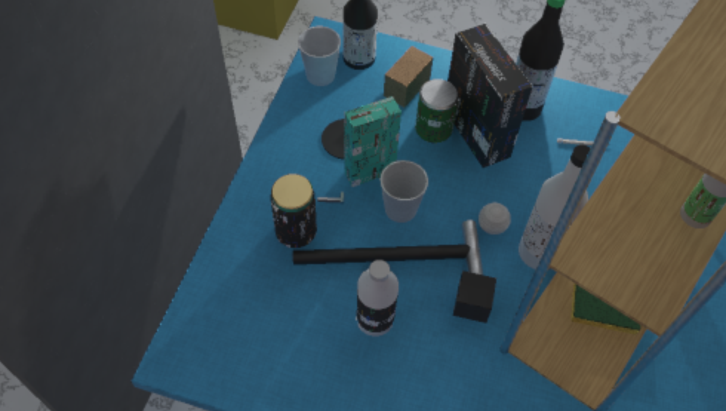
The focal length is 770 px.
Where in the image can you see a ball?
[494,218]

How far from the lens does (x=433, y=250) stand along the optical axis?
4.391 ft

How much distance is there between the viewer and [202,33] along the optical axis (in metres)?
1.737

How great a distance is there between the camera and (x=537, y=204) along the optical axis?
1236 mm

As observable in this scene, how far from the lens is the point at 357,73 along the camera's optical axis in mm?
1580

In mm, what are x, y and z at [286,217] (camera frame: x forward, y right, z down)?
(1270, -124, 19)

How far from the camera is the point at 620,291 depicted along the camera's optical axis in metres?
0.986

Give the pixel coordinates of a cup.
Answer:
(403,186)

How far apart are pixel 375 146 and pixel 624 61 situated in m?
1.727

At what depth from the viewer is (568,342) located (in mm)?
1274

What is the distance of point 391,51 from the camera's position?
1615mm

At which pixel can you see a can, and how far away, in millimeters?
[436, 110], 1402 millimeters

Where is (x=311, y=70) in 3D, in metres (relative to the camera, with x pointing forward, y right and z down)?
(1.516, -0.100, -0.266)

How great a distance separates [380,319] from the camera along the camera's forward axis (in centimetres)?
122.5

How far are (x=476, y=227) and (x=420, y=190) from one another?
120 millimetres

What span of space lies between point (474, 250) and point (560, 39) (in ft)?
1.337

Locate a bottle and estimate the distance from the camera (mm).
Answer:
[359, 28], 1485 mm
